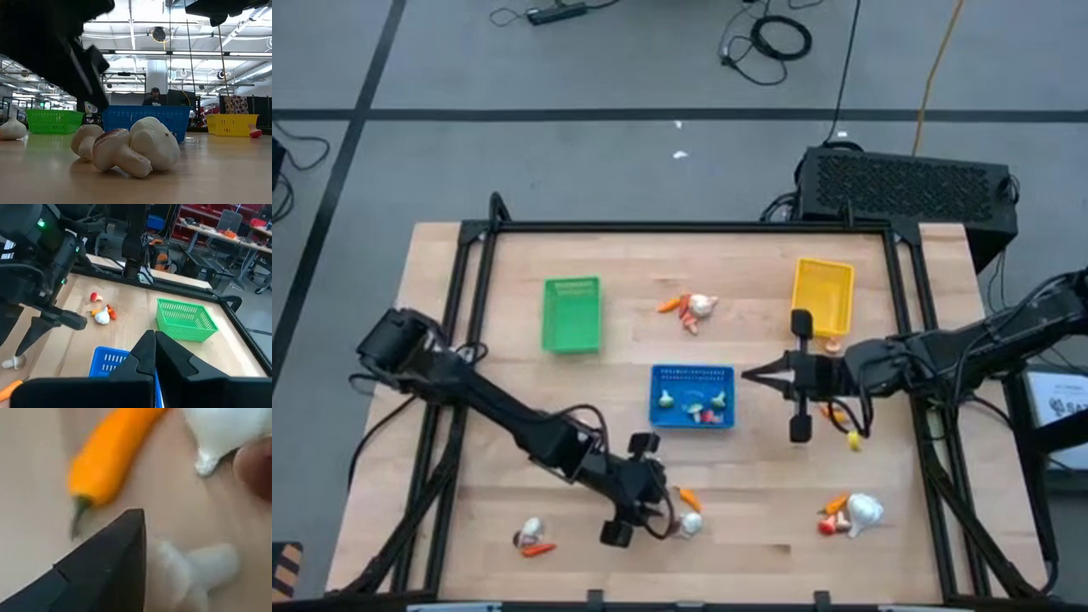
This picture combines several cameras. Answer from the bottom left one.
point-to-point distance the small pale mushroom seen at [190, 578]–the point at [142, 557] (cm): 3
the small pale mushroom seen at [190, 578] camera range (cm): 13
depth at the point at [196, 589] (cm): 13
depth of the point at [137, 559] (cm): 9
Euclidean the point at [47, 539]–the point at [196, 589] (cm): 5
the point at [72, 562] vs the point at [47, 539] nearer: point at [72, 562]
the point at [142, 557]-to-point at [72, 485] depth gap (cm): 6
